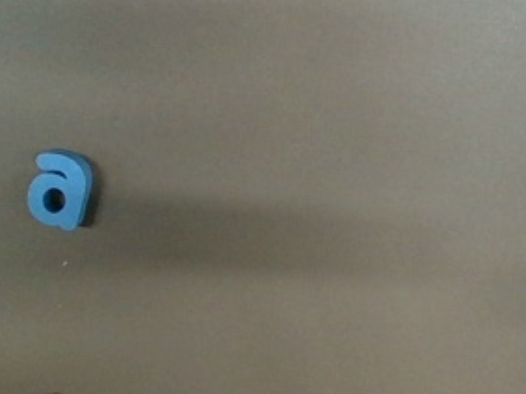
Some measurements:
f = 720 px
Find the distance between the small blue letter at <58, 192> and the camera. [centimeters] I'd say 31.7 centimeters.
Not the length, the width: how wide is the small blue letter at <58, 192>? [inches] Probably around 1.0 inches.
